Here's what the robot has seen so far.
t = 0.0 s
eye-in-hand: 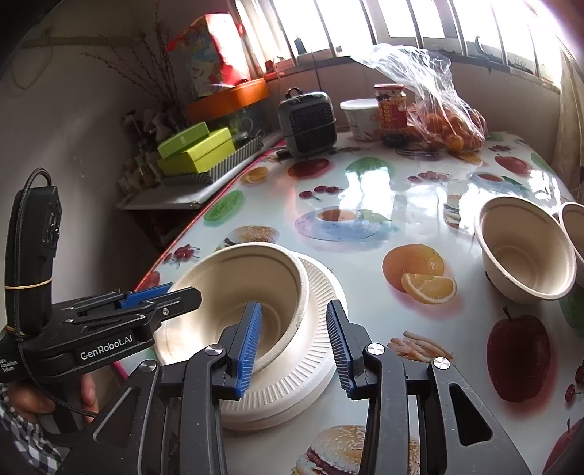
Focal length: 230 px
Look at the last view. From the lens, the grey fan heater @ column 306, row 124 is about 403 mm away.
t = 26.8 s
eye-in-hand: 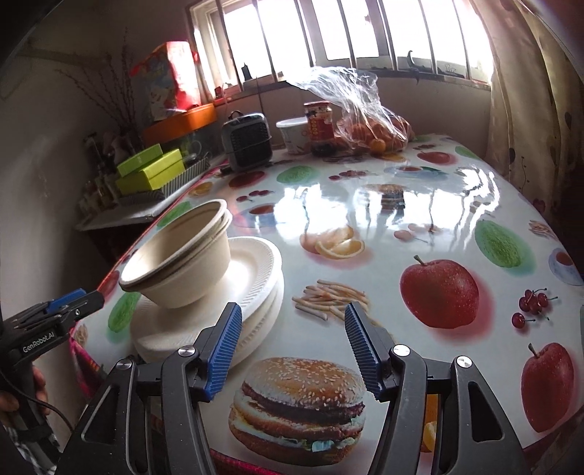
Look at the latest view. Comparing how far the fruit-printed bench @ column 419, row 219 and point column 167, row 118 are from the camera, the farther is point column 167, row 118.
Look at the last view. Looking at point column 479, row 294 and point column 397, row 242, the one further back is point column 397, row 242.
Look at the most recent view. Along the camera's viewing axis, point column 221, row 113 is 736 mm out.
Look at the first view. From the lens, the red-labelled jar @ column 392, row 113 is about 351 mm away.
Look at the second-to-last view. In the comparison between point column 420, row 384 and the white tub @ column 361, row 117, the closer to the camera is point column 420, row 384.
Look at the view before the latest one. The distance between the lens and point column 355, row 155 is 405 mm.
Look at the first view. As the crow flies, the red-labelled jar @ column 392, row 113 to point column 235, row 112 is 482 mm.
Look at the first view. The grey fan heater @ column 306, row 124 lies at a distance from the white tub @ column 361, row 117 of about 130 mm.
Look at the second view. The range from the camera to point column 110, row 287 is 284 mm.
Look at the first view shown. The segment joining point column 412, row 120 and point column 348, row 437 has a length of 547 mm.
